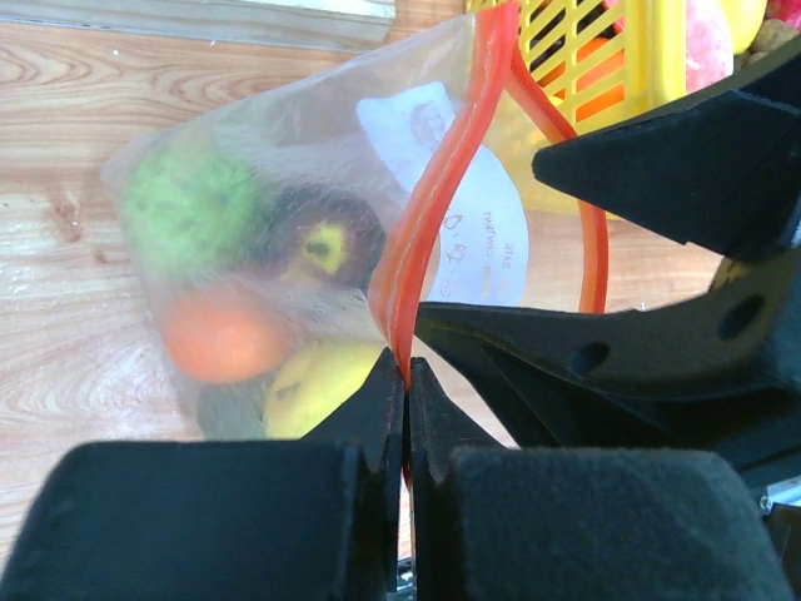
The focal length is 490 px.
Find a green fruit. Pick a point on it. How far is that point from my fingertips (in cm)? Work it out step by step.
Where the fingertips would meet: at (405, 365), depth ≈ 14.9 cm
Green fruit: at (190, 203), depth ≈ 33.0 cm
Forward = object depth - fingertip depth = 33.0 - 14.9 = 18.1 cm
Right of the fingertips ≈ -14.7 cm
Down from the fingertips ≈ -8.7 cm
Straight-line distance = √(forward² + right² + down²) = √(18.1² + (-14.7)² + (-8.7)²) = 24.9 cm
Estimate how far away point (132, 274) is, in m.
0.329
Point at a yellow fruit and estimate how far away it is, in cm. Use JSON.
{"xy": [744, 30], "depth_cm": 40.2}
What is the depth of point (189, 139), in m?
0.336
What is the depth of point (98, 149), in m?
0.323
